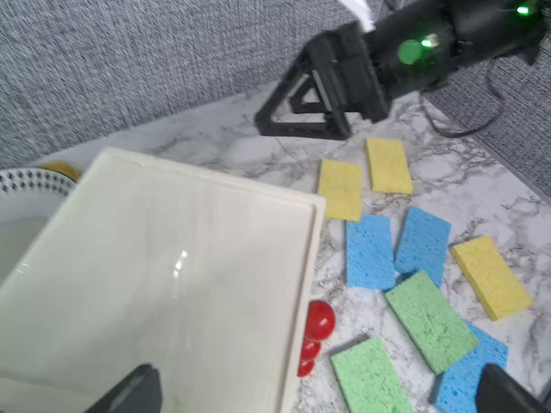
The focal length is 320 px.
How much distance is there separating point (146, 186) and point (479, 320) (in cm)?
47.4

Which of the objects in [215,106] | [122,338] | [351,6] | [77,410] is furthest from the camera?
[215,106]

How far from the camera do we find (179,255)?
242 mm

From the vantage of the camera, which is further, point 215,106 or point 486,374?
point 215,106

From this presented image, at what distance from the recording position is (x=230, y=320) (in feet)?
0.725

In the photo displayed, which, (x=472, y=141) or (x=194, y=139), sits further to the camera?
(x=472, y=141)

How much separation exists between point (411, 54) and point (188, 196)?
0.642ft

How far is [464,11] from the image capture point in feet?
0.640

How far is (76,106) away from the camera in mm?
562

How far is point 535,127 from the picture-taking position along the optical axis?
0.611m

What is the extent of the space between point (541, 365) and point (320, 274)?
0.332 metres

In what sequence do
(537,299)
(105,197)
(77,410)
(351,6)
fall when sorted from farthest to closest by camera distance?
(537,299) > (105,197) > (351,6) > (77,410)

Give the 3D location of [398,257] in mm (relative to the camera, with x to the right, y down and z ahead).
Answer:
(190, 73, 484)

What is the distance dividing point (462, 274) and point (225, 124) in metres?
0.473

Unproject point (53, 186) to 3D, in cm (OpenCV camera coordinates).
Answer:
(-31.5, -2.9, 50.5)

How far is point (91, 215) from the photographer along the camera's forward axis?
0.254m

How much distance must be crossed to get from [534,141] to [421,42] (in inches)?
24.03

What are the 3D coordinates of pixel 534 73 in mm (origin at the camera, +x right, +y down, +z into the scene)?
(508, -244, 574)

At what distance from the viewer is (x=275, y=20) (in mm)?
638

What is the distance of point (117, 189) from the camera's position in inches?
10.52

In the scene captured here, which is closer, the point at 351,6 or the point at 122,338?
the point at 122,338

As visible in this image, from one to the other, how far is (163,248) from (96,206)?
0.200 ft

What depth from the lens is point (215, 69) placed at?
644 mm
